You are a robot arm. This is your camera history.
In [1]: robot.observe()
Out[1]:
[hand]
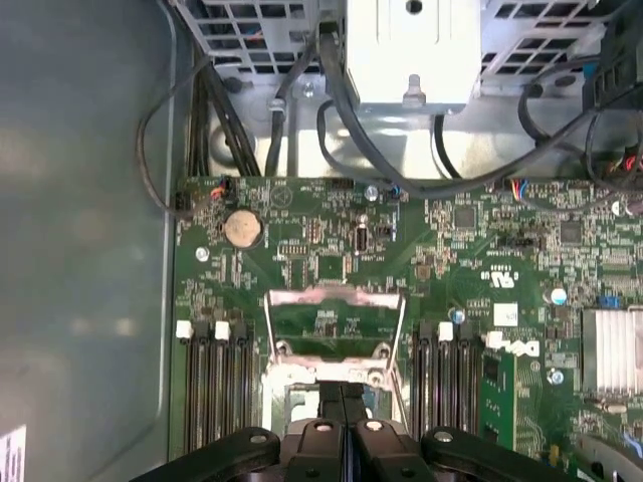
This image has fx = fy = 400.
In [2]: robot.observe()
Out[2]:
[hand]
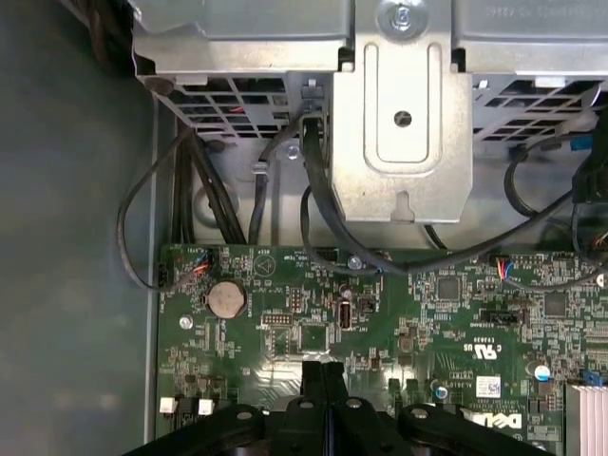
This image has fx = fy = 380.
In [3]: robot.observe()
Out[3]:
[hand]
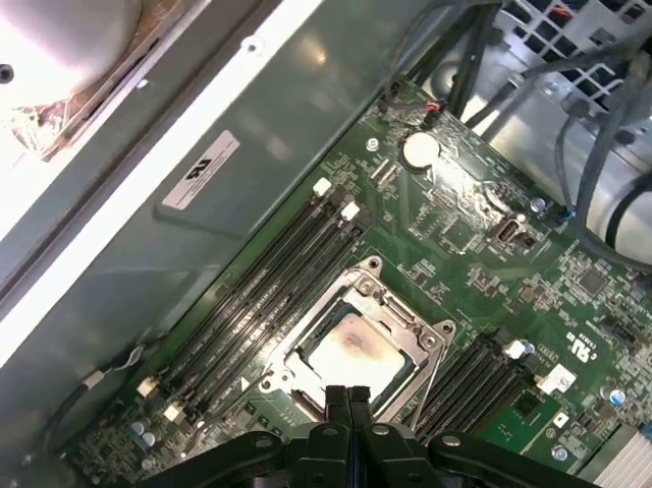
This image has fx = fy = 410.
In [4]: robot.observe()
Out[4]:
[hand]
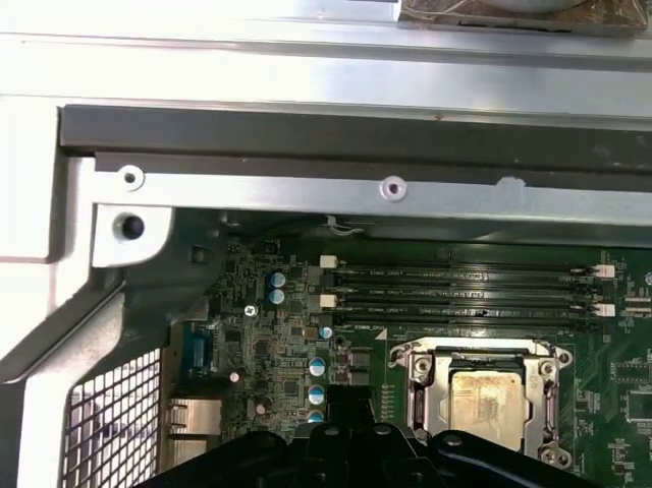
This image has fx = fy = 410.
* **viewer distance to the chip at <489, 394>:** 21.5 cm
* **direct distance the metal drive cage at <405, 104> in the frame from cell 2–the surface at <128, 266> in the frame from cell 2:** 13.9 cm
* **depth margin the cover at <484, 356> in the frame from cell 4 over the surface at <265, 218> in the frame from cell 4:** 5.5 cm
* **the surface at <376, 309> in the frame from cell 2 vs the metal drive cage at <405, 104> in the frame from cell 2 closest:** the metal drive cage at <405, 104> in the frame from cell 2
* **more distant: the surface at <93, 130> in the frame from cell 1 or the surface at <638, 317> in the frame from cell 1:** the surface at <638, 317> in the frame from cell 1
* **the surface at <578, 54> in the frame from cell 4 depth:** 26.4 cm
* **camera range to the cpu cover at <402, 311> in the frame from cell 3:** 22.6 cm
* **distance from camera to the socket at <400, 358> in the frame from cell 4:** 22.2 cm
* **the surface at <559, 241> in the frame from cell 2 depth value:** 21.7 cm
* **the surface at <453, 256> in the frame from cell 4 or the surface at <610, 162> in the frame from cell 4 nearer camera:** the surface at <610, 162> in the frame from cell 4
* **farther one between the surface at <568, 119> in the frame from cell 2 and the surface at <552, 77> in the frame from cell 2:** the surface at <568, 119> in the frame from cell 2
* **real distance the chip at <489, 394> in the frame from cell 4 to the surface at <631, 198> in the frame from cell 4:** 16.6 cm
